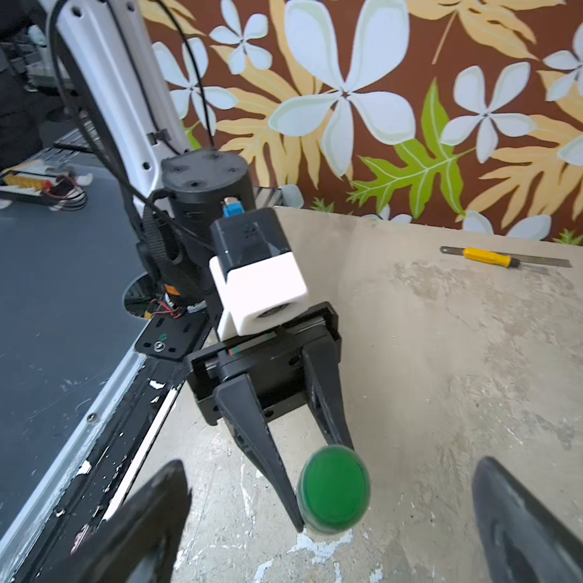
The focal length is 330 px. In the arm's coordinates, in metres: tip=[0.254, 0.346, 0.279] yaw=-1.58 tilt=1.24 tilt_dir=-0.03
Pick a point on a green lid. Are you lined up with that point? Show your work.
Green lid: pixel (335, 476)
Where the gripper would land if lowered straight down: (321, 528)
Gap right in the picture ≈ 0.006 m
Gap up in the picture ≈ 0.019 m
Picture right, in the arm's axes = (cos(yaw), sin(yaw)) = (cos(-1.58), sin(-1.58)) = (-0.009, -1.000)
Picture up, in the arm's axes = (-sin(yaw), cos(yaw)) = (1.000, -0.009)
Move = gap right × picture right + gap up × picture up = 0.006 × (-0.009, -1.000) + 0.019 × (1.000, -0.009) = (0.019, -0.006) m
New position = tip + move = (0.254, 0.346) + (0.019, -0.006) = (0.273, 0.340) m
Distance to move = √(0.019² + (-0.006)²) = 0.01992 m
Lined up (within 0.02 m)? 0.01992 < 0.02, so yes
